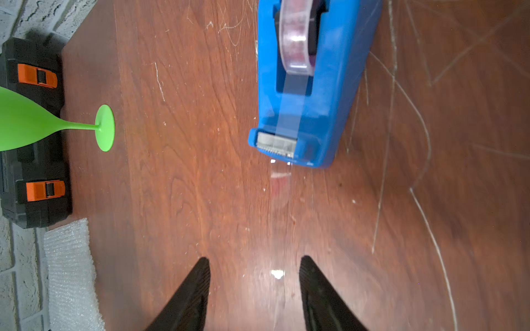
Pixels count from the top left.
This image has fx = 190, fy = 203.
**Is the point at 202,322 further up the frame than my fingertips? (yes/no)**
No.

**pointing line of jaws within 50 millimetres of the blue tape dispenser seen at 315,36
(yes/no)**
no

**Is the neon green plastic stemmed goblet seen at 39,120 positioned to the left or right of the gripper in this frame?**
left

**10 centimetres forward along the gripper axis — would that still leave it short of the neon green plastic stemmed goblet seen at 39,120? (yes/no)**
yes

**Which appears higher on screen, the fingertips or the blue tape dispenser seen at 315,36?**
The blue tape dispenser seen at 315,36.

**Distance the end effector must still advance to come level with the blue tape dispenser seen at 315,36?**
Roughly 39 millimetres.

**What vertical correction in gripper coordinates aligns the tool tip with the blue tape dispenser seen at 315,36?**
Up 98 millimetres.

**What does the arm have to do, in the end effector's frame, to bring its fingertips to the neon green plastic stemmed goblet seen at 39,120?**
Left 292 millimetres; up 25 millimetres; forward 180 millimetres.

